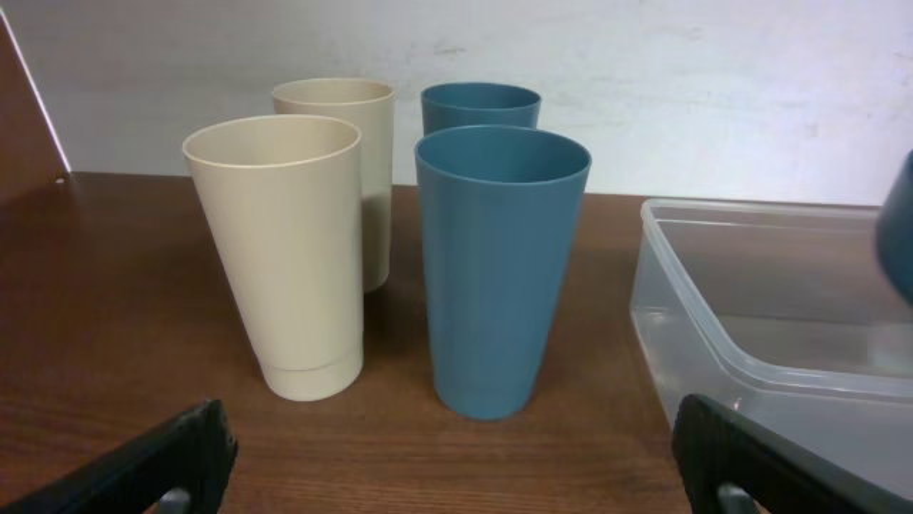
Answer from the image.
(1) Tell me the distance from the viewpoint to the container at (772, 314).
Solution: 39.0 centimetres
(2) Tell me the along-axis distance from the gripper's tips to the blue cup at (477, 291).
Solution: 13.5 centimetres
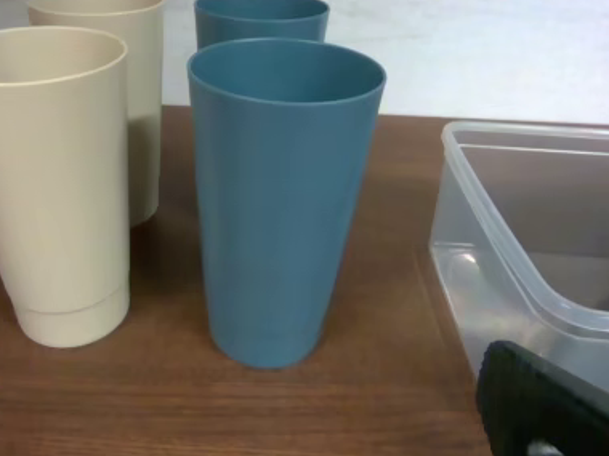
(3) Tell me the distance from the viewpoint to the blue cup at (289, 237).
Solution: 23.9 centimetres
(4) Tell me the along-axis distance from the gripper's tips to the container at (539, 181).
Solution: 25.9 centimetres
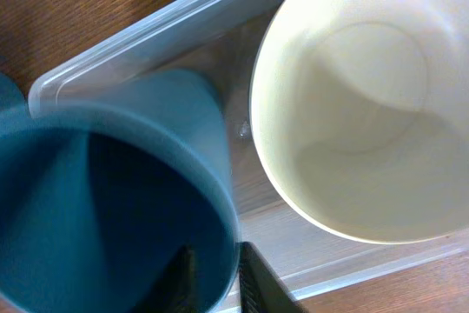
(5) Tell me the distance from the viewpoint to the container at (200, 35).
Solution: 22.0 centimetres
